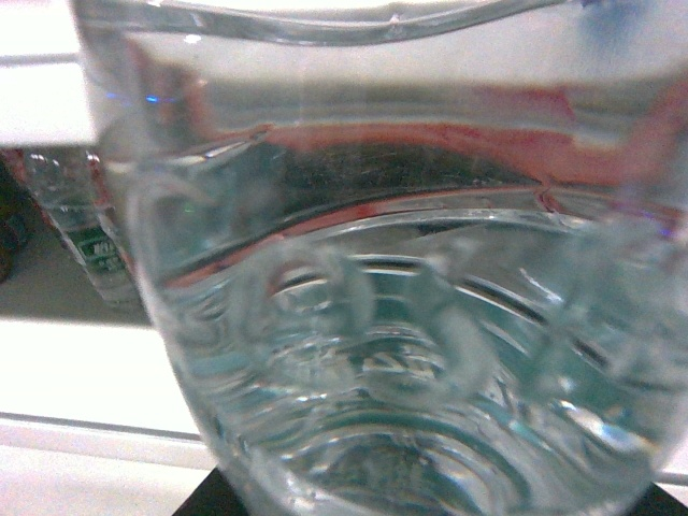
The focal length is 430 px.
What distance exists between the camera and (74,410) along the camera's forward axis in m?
0.380

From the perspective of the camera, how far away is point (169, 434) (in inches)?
13.98

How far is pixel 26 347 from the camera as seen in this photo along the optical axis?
0.438 m

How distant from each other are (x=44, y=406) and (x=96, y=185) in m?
0.207

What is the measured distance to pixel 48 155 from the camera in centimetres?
34.8

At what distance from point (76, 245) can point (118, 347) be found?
109mm

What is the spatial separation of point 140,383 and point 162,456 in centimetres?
7.4

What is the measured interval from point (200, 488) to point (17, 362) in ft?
1.521

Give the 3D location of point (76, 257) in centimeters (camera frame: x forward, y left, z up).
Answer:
(39.9, 25.7, 0.9)

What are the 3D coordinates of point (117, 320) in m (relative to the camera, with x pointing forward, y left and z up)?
(0.455, 0.249, -0.058)

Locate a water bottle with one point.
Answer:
[409, 324]

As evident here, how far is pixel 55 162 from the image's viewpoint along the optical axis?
0.353 m

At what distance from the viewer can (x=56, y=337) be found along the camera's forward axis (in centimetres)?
44.5

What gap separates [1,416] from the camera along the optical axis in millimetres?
382

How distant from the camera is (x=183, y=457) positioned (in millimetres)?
352
